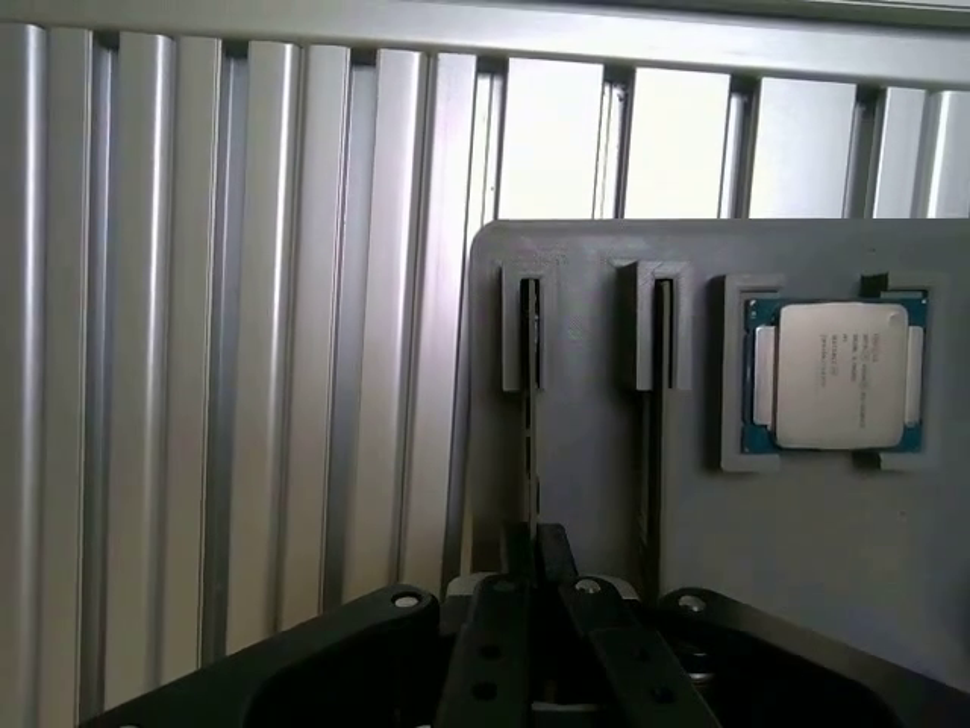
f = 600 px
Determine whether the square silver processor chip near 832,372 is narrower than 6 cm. yes
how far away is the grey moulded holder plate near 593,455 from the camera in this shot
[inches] Somewhere near 7.3 in.
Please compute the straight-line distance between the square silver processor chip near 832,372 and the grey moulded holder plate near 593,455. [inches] Straight line: 2.9 in.
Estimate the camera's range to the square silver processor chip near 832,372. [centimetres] Approximately 17.0 cm.
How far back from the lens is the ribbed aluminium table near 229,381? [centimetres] The camera is 19.3 cm from the ribbed aluminium table near 229,381.
